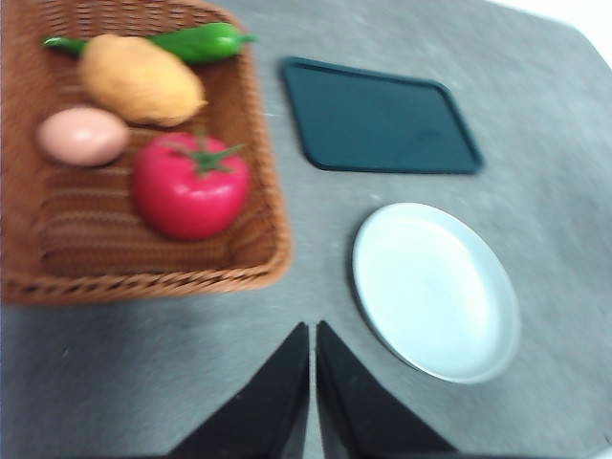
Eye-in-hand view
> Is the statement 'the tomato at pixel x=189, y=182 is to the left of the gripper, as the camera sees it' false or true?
True
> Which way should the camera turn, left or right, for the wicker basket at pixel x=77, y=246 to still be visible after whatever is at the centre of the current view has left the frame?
Left
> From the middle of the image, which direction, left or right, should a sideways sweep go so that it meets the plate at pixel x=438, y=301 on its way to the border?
Right
